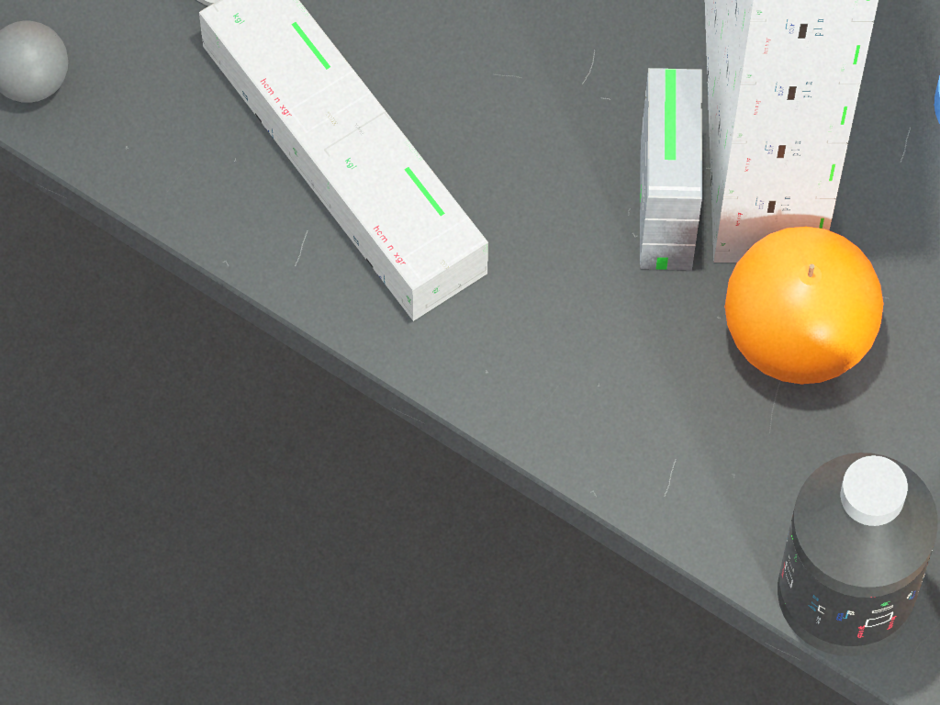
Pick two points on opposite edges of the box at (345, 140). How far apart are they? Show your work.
True size ≈ 5.7 cm
Edges: (301, 175), (385, 110)
Size in the image = √((385 - 301)² + (175 - 110)²) = 106 px
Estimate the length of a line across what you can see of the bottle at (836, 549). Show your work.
True size ≈ 6.7 cm
Edges: (787, 537), (925, 571)
Size in the image = √((925 - 787)² + (571 - 537)²) = 142 px
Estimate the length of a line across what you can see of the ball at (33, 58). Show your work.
True size ≈ 4.1 cm
Edges: (33, 21), (33, 101)
Size in the image = 101 - 21 = 80 px
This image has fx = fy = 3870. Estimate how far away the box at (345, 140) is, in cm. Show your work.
Distance = focal length · true size / size in the image = 3870 · 5.7 / 106 = 208.1 cm
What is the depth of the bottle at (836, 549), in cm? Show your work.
Distance = focal length · true size / size in the image = 3870 · 6.7 / 142 = 182.6 cm
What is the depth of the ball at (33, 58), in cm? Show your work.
Distance = focal length · true size / size in the image = 3870 · 4.1 / 80 = 198.3 cm
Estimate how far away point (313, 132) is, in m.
1.987
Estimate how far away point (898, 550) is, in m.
1.819
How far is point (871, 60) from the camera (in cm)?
205.1
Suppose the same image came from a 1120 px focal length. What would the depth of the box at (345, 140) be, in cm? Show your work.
Distance = focal length · true size / size in the image = 1120 · 5.7 / 106 = 60.2 cm
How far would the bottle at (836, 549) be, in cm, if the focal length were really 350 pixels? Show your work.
Distance = focal length · true size / size in the image = 350 · 6.7 / 142 = 16.5 cm
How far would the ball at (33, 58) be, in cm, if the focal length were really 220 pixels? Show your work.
Distance = focal length · true size / size in the image = 220 · 4.1 / 80 = 11.3 cm
